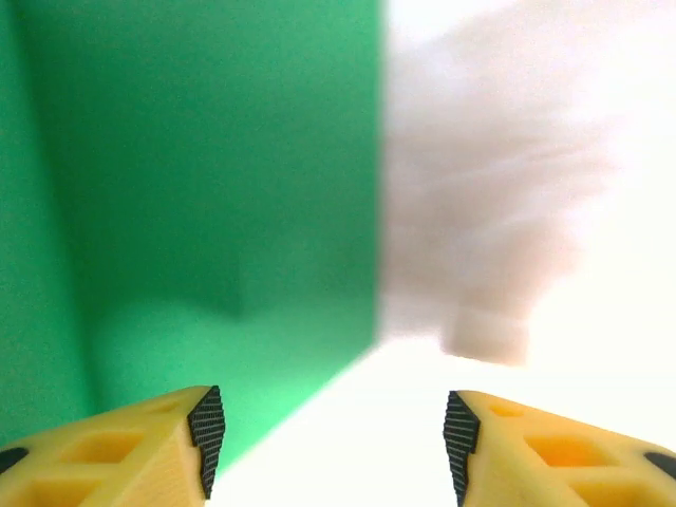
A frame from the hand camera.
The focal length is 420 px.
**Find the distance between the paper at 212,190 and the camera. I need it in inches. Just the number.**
4.1

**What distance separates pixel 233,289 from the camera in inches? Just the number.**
4.4

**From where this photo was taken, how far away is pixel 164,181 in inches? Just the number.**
4.2

